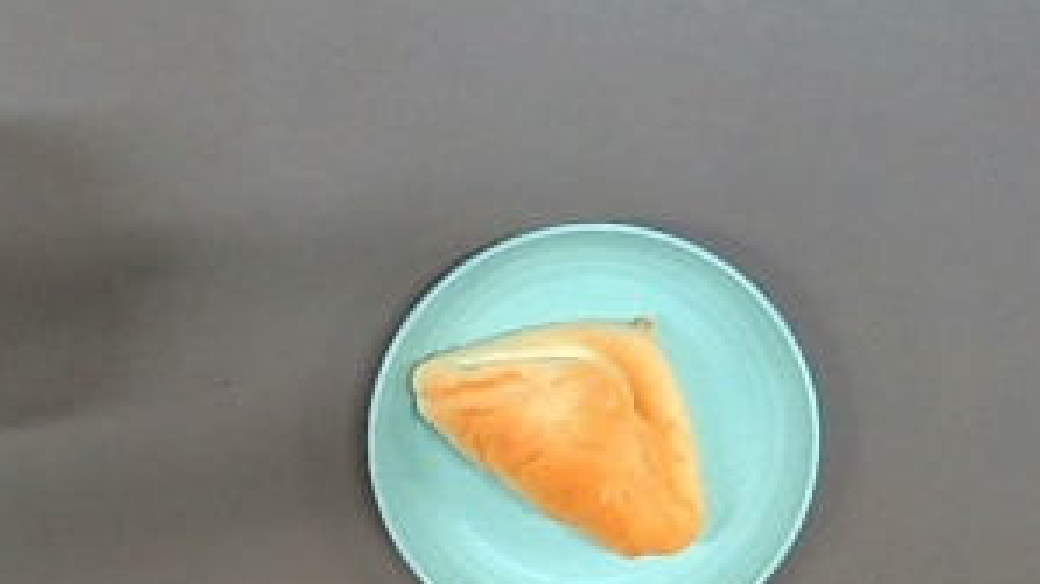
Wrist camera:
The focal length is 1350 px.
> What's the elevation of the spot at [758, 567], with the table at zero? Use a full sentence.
The spot at [758, 567] is 1.8 centimeters above the table.
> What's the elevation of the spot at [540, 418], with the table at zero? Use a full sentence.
Relative to the table, the height of the spot at [540, 418] is 4.0 centimeters.
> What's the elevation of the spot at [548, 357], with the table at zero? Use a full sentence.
The spot at [548, 357] is 2.5 centimeters above the table.
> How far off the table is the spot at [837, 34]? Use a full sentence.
Measured up from the table, the spot at [837, 34] is at 0.0 centimeters.
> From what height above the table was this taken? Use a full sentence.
The camera is 60.0 centimeters above the table.
